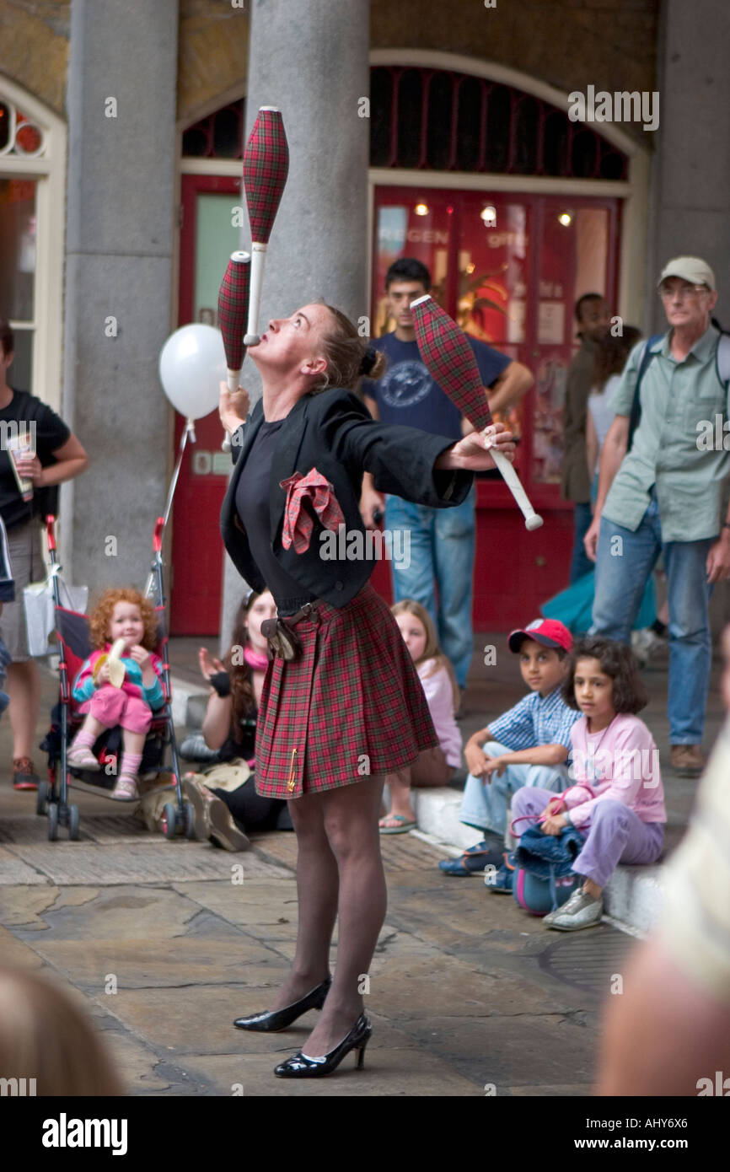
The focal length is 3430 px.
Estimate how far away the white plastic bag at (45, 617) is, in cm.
1303.9
